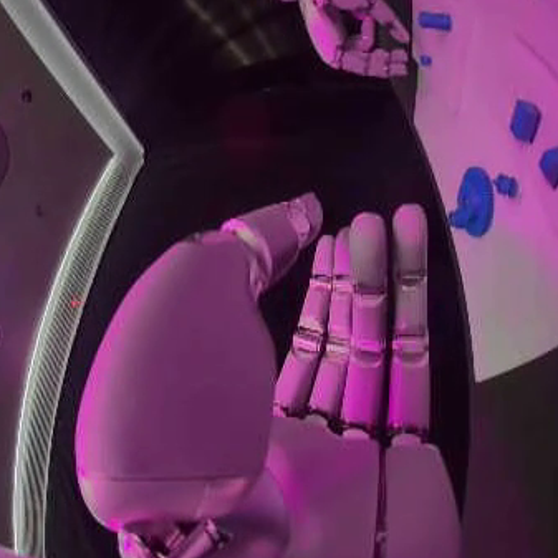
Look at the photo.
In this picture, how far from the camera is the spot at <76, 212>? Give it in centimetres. About 116 centimetres.
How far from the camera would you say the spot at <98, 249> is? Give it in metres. Depth: 1.30 metres.
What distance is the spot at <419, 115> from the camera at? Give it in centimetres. 30 centimetres or so.
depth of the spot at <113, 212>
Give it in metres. Its depth is about 1.39 metres.
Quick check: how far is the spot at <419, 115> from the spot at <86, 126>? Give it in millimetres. About 1977 millimetres.
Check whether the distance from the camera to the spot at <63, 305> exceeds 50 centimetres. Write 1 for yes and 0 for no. 1
